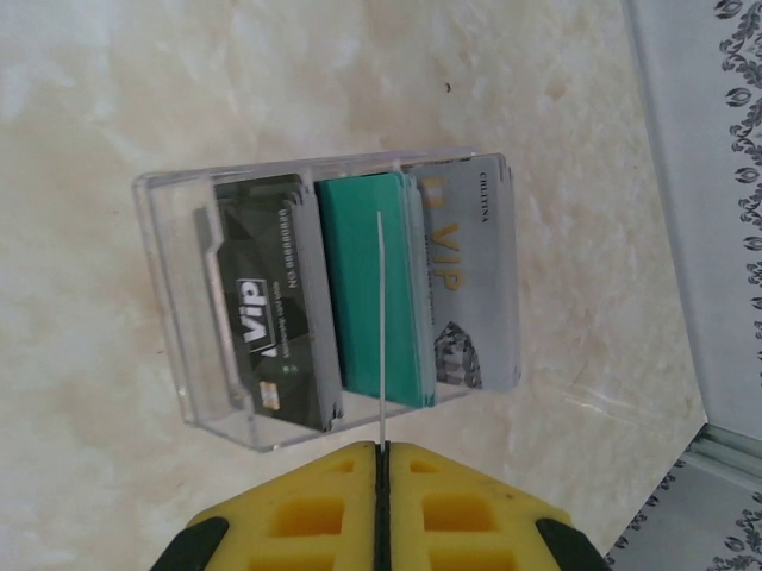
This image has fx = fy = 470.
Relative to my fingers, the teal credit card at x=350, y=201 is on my left.
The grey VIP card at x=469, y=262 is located 10.6 centimeters from the end effector's fingertips.
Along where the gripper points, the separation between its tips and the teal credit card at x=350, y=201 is 10.0 centimeters.
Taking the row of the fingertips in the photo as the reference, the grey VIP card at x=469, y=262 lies above it.
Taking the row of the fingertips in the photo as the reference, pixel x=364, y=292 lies above it.
